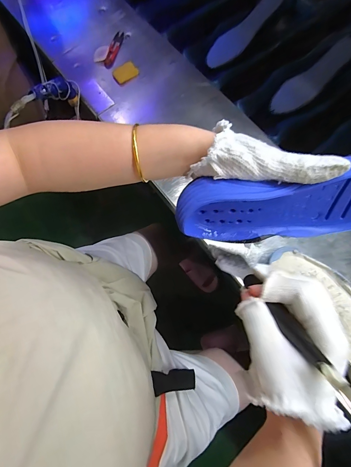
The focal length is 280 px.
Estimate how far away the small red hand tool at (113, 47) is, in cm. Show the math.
Edges: (121, 31), (106, 68)
Actual size across the view ≈ 9.0 cm
Size in pixels = √((121 - 106)² + (68 - 31)²) = 40 px
Depth = focal length · actual size / size in pixels = 280 · 9.0 / 40 = 63.0 cm
